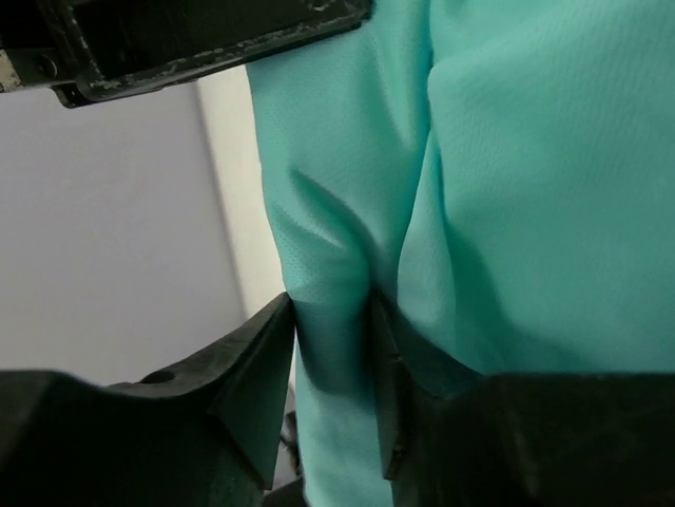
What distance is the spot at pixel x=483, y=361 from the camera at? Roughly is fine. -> Roughly 12cm from the viewpoint.
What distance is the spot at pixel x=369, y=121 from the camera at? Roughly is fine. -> Roughly 12cm from the viewpoint.
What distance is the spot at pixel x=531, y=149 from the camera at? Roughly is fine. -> Roughly 9cm from the viewpoint.
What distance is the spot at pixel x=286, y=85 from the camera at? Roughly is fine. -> Roughly 13cm from the viewpoint.
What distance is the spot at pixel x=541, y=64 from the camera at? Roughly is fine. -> Roughly 8cm from the viewpoint.
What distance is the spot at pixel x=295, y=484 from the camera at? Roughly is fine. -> Roughly 36cm from the viewpoint.
